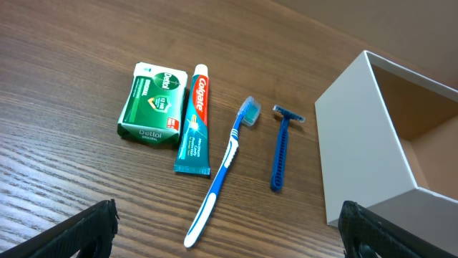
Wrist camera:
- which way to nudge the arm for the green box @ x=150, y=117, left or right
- left
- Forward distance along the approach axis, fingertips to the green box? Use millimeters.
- around 128 mm
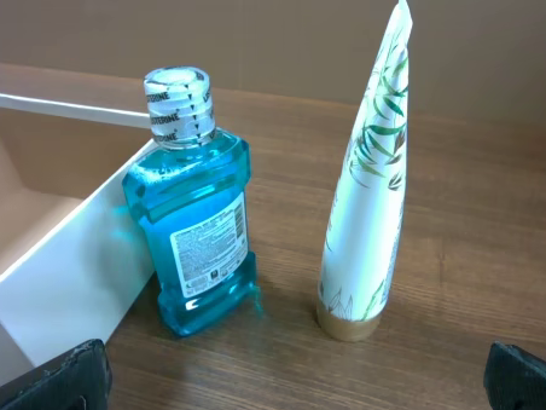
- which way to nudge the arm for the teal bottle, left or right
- left
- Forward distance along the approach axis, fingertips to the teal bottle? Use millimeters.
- around 128 mm
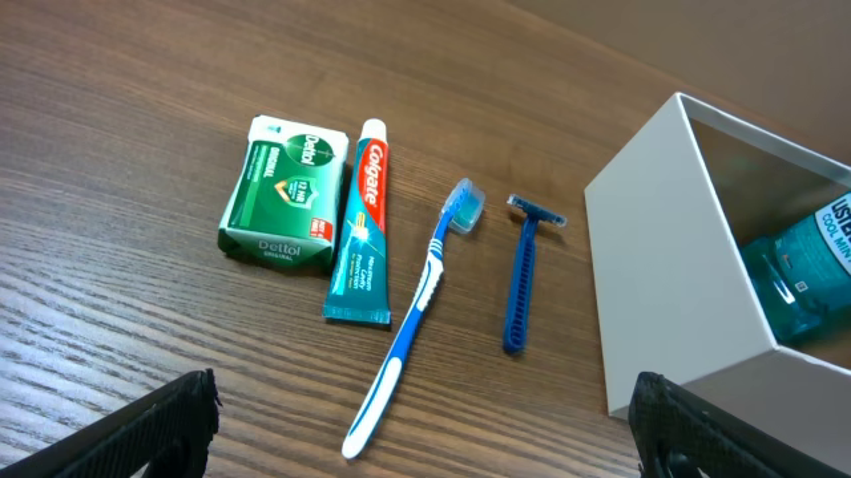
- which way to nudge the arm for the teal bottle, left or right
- right
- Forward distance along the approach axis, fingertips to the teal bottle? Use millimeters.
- around 199 mm
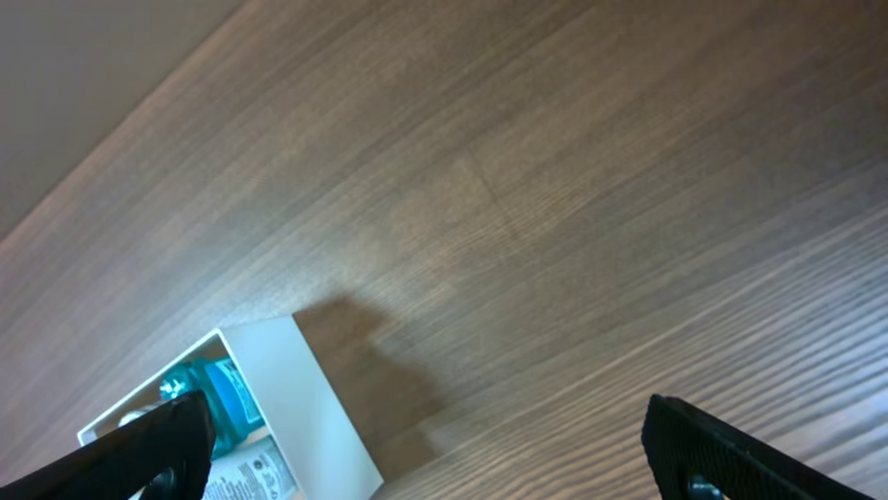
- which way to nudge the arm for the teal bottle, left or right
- left
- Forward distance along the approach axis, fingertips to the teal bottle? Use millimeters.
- around 202 mm
